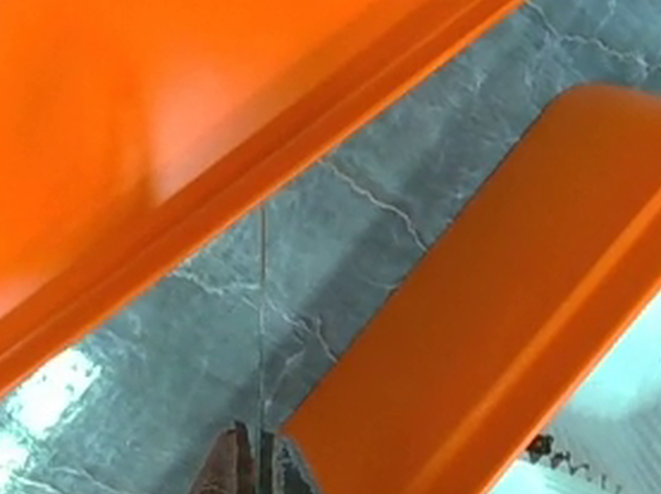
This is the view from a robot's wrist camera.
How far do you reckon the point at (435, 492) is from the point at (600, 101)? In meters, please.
0.089
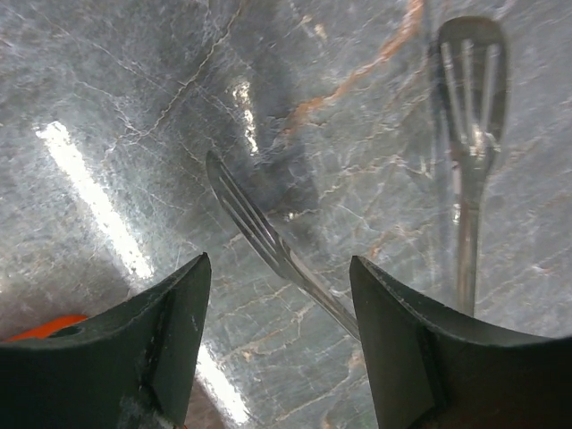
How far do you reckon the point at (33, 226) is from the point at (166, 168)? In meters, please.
0.061
